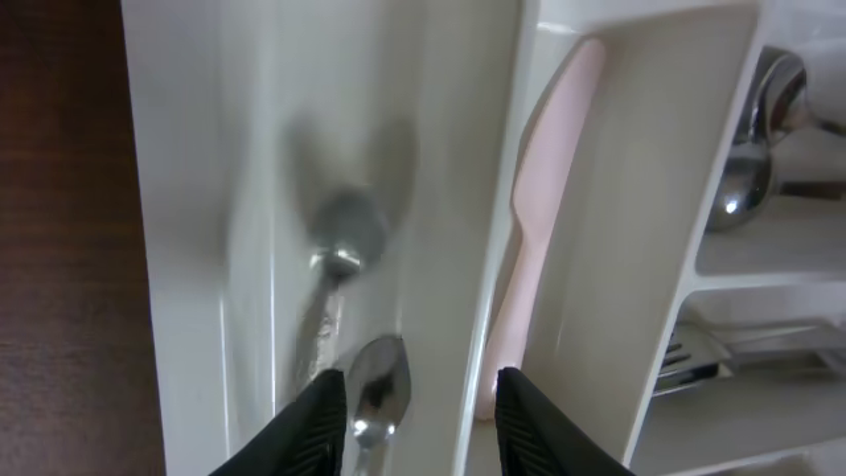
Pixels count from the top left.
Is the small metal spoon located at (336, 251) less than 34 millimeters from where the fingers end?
Nope.
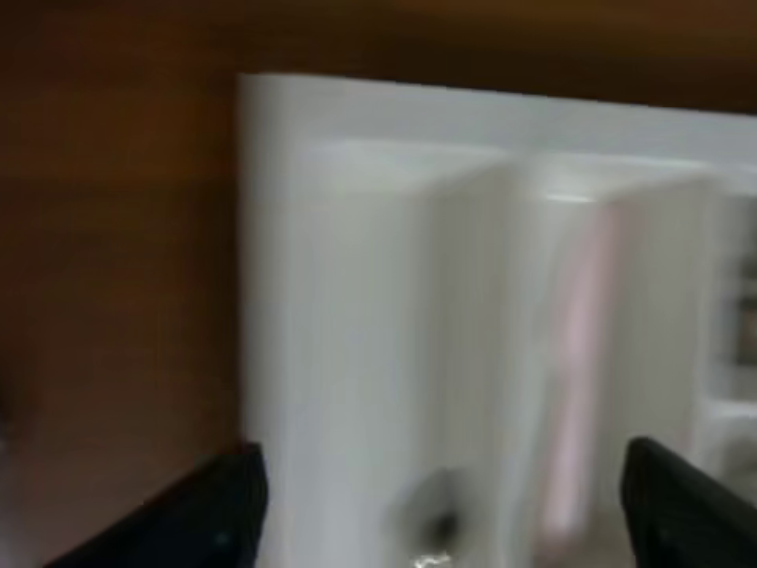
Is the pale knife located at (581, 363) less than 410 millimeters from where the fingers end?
Yep.
